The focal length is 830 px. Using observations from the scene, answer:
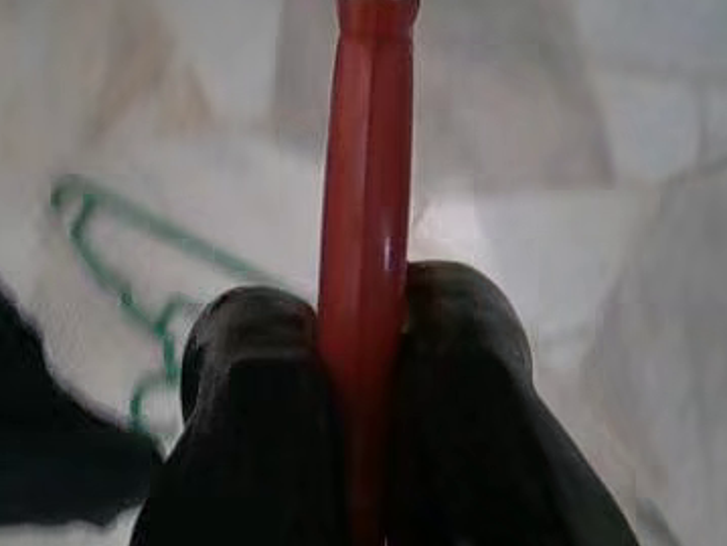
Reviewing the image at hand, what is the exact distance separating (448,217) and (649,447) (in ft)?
0.783

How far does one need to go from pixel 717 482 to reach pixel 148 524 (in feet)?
2.151

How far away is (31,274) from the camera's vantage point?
0.731 meters

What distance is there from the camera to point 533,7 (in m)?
0.764

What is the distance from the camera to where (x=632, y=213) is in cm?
68.5

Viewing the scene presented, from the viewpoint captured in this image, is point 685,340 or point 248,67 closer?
point 685,340

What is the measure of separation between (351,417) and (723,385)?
0.640 m

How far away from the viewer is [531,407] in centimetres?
6.9

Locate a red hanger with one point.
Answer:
(365, 128)

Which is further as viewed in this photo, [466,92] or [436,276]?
[466,92]

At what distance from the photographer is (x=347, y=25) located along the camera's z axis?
0.081 meters

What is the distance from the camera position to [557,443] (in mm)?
67

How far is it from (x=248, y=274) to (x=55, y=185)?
0.697ft

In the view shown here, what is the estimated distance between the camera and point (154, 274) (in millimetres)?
718

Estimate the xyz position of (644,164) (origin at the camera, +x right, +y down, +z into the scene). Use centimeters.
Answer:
(23.0, -8.9, 69.7)

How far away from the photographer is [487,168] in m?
0.706

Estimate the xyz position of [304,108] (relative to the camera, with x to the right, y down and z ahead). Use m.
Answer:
(-0.055, -0.150, 0.741)

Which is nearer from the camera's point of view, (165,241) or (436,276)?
(436,276)
